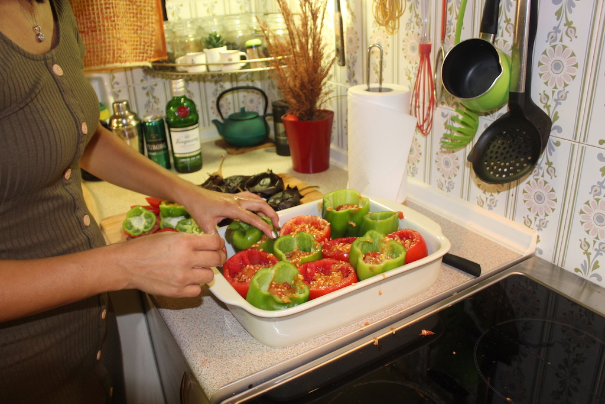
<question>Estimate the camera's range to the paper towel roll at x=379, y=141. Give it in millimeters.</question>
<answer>1272</answer>
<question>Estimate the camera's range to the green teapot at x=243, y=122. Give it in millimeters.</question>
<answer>1769</answer>
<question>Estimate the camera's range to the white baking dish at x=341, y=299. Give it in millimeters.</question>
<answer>991</answer>
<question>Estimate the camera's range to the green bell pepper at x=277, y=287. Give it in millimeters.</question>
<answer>996</answer>
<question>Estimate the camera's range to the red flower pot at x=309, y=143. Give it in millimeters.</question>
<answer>1562</answer>
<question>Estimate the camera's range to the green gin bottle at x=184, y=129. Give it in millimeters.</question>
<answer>1599</answer>
